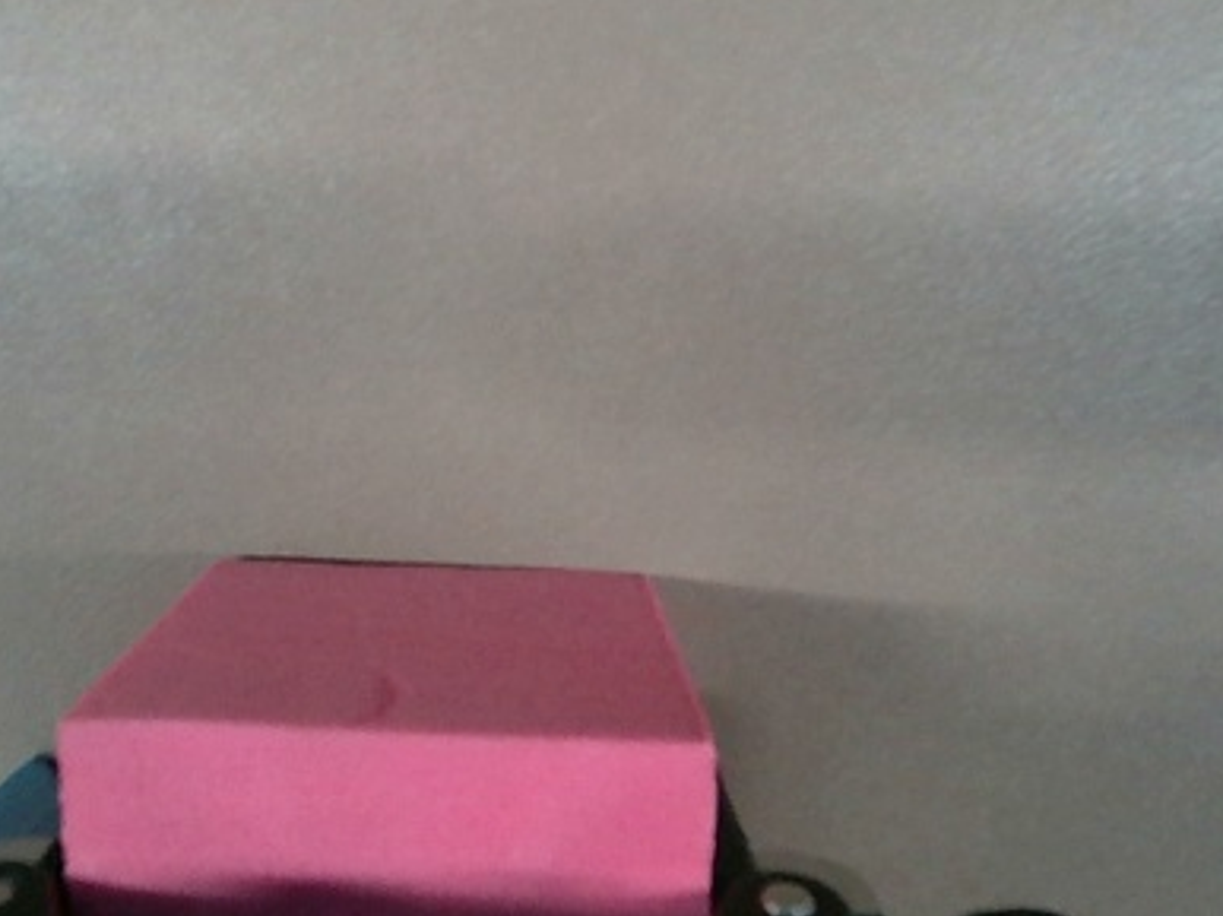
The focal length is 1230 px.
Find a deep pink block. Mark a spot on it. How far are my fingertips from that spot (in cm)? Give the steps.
Where the fingertips would meet: pixel (420, 817), depth: about 16.4 cm
Deep pink block: pixel (394, 806), depth: about 11.2 cm
Ahead = object depth - fingertip depth = 11.2 - 16.4 = -5.2 cm
Right of the fingertips: about 0.1 cm
Down from the fingertips: about -2.1 cm
Total distance = sqrt(ahead^2 + right^2 + down^2) = sqrt((-5.2)^2 + 0.1^2 + (-2.1)^2) = 5.6 cm
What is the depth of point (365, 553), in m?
0.170
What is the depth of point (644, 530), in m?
0.165
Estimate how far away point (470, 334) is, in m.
0.165
